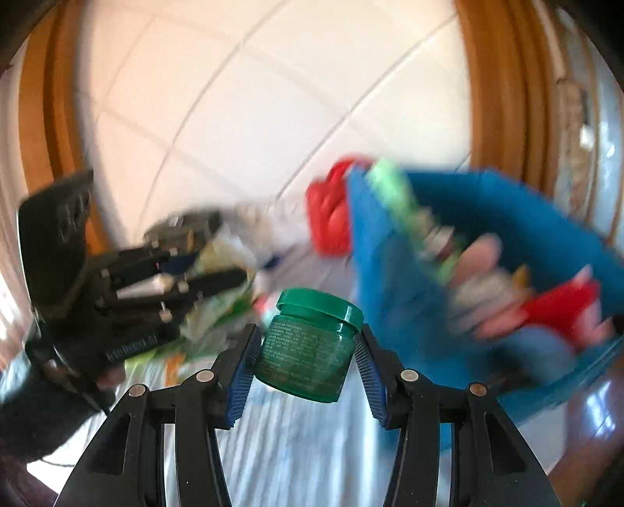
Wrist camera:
the spot at <354, 447> camera range	28.2cm
the spot at <185, 223> / the spot at <447, 189> distance	78.0cm
range to the spot at <447, 189>	53.8cm
distance from camera to the spot at <297, 234>	84.9cm
